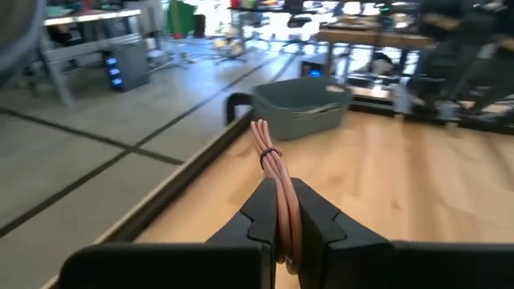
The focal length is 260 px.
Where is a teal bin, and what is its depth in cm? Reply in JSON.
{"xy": [302, 104], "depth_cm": 66.9}
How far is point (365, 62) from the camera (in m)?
2.886
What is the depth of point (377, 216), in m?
0.363
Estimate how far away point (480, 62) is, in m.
0.249
